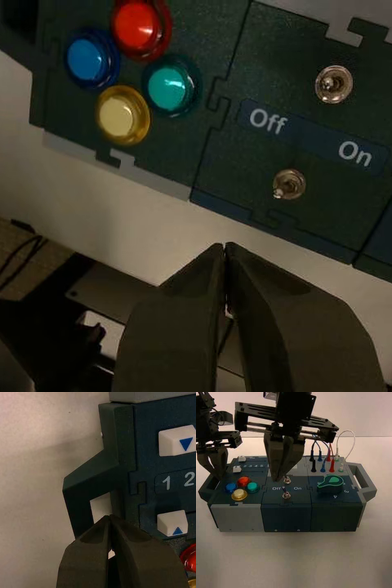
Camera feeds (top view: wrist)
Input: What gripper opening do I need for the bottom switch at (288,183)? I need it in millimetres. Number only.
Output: 17
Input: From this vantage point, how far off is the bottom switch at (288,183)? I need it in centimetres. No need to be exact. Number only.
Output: 18
